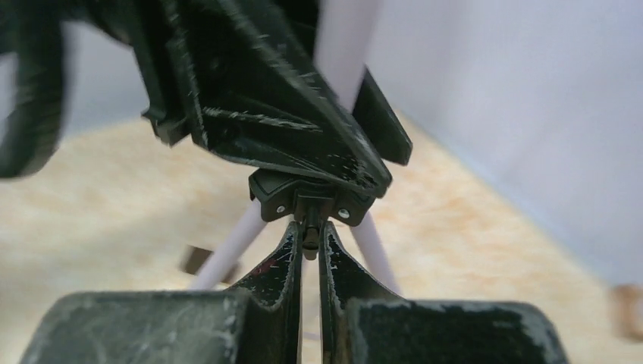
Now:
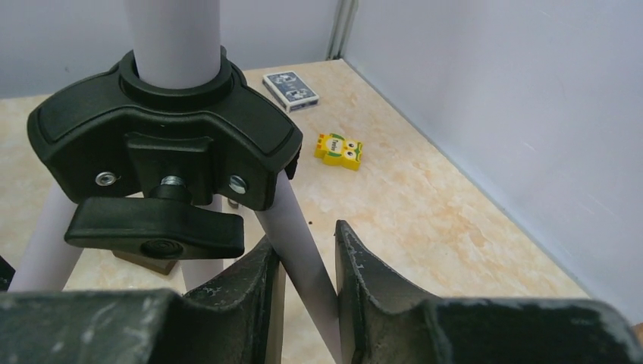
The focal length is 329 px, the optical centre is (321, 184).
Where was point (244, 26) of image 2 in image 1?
hidden
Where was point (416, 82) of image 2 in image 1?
[415, 84]
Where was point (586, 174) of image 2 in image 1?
[572, 162]
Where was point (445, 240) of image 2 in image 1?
[454, 228]
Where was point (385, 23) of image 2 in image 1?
[383, 31]
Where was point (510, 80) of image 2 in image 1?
[502, 83]
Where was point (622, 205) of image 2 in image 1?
[603, 187]
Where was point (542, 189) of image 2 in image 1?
[535, 177]
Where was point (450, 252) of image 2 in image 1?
[460, 239]
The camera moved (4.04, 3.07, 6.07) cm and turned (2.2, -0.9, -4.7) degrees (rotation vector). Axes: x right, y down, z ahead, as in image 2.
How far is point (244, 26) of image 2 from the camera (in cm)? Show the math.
Same point in image 1: hidden, so can't triangulate
Depth by eye ≈ 61.4 cm
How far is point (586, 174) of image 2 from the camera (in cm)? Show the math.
Same point in image 1: (572, 162)
Lens distortion: small
Without the rotation = (572, 162) rotated by (-2.2, 0.9, 4.7) degrees = (581, 196)
Disparity in y = 196 - 174 = 22 px
Pixels from centre = 196 - 184 = 12 px
Depth = (focal length * move down - pixels from centre * move ahead) / disparity = (329 * 3.07 - 12 * 6.07) / 22 = (1010.03 - 72.84) / 22 = 937.19 / 22 = 42.6 cm
